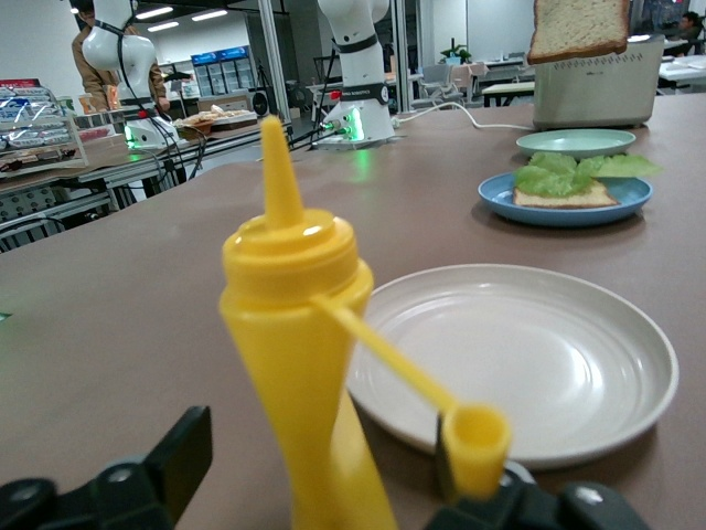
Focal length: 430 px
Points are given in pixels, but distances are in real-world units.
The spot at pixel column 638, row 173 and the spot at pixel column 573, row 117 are 52.0 centimeters apart.
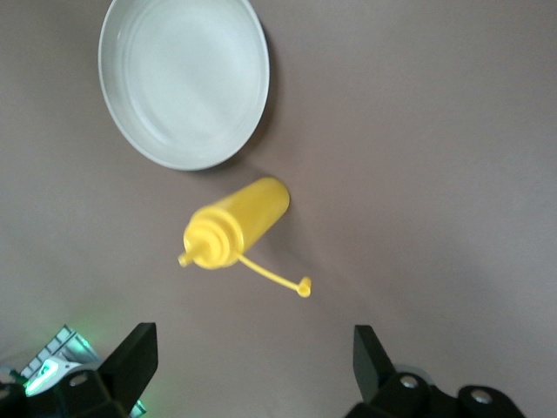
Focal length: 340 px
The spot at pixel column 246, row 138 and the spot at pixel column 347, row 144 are 10.2 centimeters apart.
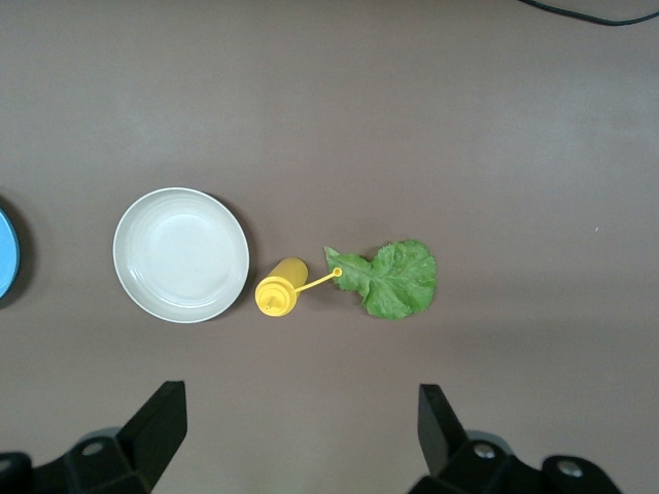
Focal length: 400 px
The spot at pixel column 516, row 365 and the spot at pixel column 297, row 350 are 33.6 centimeters apart.
